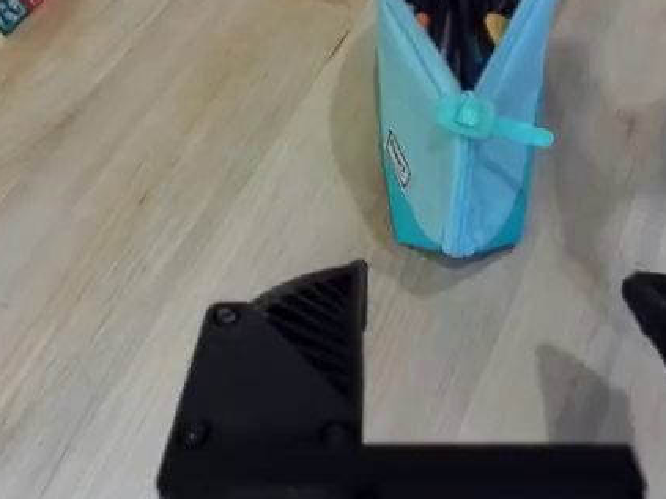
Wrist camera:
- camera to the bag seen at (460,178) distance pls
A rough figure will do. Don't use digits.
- Twenty-eight centimetres
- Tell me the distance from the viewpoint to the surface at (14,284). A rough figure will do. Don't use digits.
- Thirty-six centimetres
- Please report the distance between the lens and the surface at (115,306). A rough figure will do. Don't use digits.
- Thirty-five centimetres
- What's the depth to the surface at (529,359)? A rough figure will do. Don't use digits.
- Thirty-two centimetres
